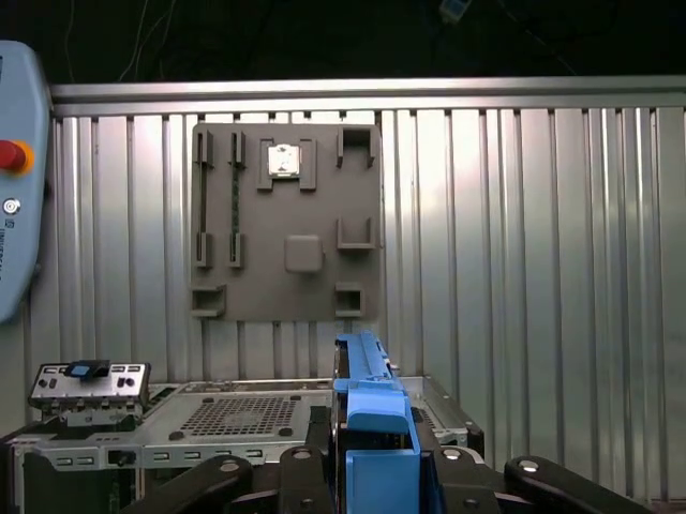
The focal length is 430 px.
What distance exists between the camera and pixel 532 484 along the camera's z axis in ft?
0.33

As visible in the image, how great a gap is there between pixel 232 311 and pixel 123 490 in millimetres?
221

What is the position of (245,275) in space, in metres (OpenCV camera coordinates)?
(-0.107, 0.014, 0.466)

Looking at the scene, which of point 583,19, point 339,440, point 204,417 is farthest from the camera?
point 583,19

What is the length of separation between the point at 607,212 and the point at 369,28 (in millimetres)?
1110

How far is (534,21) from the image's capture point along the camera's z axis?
1342 mm

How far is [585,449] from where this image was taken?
48.1 centimetres

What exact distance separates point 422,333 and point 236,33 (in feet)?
4.07

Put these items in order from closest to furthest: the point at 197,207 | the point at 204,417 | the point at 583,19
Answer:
the point at 204,417, the point at 197,207, the point at 583,19

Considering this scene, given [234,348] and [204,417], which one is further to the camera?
[234,348]

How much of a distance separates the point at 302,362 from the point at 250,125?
10.59 inches

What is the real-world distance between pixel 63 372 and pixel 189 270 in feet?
0.54

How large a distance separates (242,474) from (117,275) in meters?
0.44

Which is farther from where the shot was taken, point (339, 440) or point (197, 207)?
point (197, 207)

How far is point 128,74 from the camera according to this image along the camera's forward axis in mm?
1322

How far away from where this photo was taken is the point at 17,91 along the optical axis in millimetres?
436

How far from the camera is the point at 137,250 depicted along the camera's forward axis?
0.47 meters

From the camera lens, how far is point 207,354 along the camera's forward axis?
47.2 cm

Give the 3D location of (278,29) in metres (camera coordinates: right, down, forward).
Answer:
(-0.205, -0.736, 1.326)

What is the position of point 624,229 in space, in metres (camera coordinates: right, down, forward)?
(0.327, -0.038, 0.488)

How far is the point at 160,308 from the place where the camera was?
47.3 centimetres

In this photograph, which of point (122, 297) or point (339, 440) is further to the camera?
point (122, 297)

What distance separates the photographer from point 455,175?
48.2 centimetres
